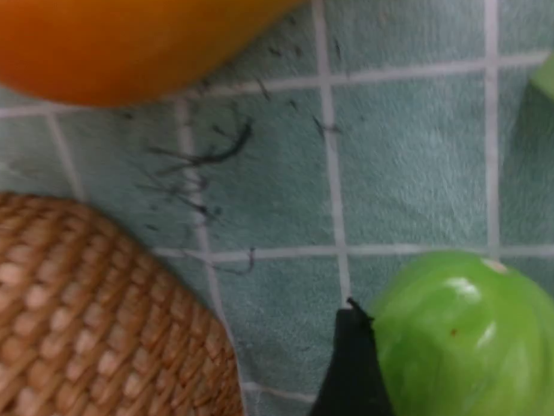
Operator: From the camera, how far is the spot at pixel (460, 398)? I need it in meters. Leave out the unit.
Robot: 0.114
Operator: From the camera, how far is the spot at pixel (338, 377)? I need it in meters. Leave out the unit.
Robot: 0.090
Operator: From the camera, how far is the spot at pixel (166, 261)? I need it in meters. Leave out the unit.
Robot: 0.164
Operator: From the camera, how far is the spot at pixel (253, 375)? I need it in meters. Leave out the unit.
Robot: 0.165
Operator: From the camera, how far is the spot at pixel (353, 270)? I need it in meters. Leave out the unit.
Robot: 0.146
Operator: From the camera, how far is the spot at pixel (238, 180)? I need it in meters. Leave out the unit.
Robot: 0.149
